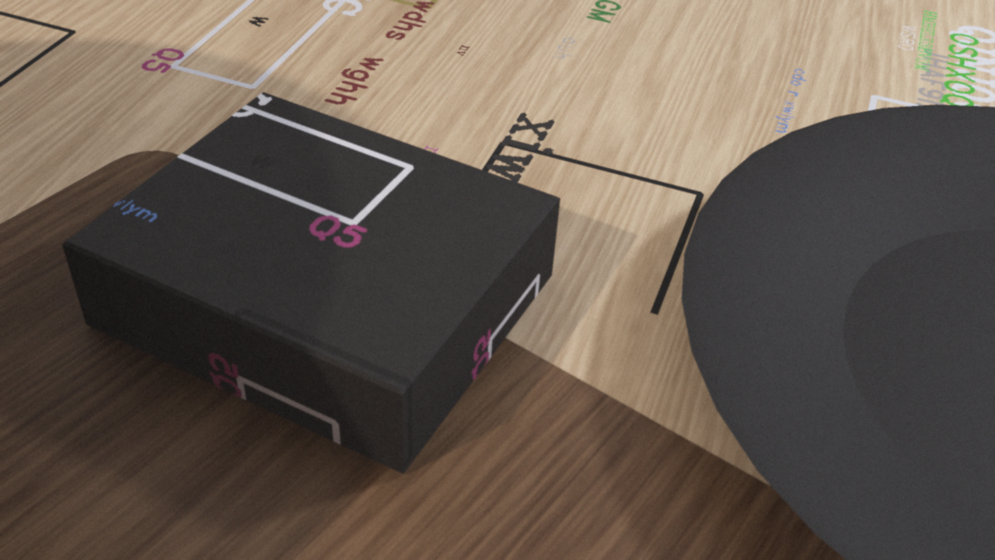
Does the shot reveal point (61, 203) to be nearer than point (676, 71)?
Yes

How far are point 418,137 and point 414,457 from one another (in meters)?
0.122

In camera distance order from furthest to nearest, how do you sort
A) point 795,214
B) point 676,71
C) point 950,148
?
point 676,71 > point 950,148 > point 795,214

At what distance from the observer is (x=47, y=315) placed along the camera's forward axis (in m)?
0.256

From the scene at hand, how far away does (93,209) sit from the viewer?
0.937 feet

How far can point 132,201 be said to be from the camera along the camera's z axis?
0.810 feet

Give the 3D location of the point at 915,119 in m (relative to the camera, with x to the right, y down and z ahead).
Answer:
(0.121, -0.046, 0.307)

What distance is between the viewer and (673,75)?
1.154 ft

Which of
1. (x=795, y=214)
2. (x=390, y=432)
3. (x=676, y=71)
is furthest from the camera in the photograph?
(x=676, y=71)

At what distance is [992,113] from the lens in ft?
1.017

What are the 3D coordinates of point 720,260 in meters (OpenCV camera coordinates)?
(0.054, -0.005, 0.258)

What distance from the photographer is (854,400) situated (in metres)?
0.241

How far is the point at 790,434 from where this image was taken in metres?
0.221

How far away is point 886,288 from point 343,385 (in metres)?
0.143

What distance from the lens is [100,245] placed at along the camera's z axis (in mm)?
235

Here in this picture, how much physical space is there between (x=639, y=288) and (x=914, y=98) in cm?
13.9

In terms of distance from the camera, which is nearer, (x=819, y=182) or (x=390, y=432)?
(x=390, y=432)

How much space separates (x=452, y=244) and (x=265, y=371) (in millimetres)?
50

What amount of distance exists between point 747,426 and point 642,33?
0.192m

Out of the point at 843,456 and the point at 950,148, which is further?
the point at 950,148

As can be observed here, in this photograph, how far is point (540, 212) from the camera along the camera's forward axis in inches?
9.88

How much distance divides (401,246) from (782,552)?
0.341 feet

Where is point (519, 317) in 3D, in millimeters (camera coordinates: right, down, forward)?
(5, 9, 261)
